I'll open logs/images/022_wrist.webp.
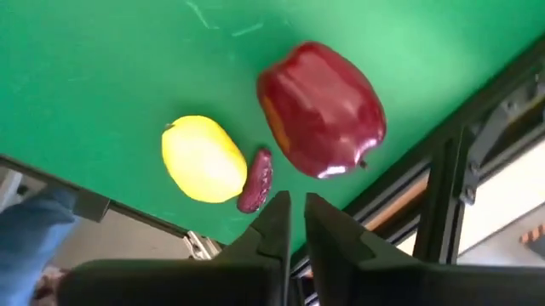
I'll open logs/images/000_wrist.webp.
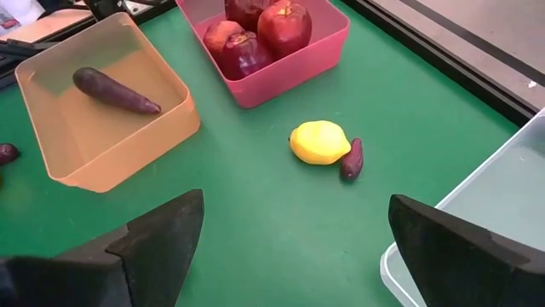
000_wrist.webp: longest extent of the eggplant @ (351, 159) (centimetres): 4.8
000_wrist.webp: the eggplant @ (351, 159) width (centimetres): 2.5
